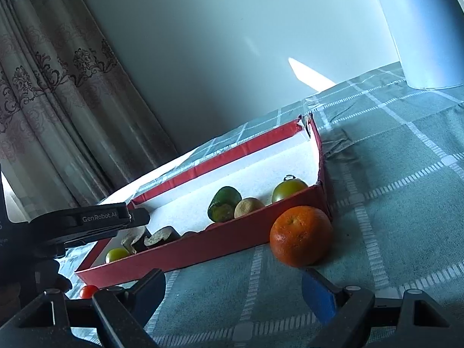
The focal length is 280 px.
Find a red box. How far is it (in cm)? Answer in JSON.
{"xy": [290, 147], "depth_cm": 36.3}
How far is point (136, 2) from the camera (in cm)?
103.6
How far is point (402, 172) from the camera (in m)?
0.208
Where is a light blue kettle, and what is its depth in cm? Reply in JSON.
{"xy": [438, 51], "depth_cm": 27.2}
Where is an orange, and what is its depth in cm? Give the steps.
Position in the image: (301, 234)
Edges: (274, 254), (328, 218)
Span in the image = √((328 - 274)² + (254 - 218)²) = 65 px
Real span ≈ 4.2 cm
Distance = focal length · real span / span in the image = 280 · 4.2 / 65 = 18.1 cm
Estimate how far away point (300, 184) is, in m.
0.222
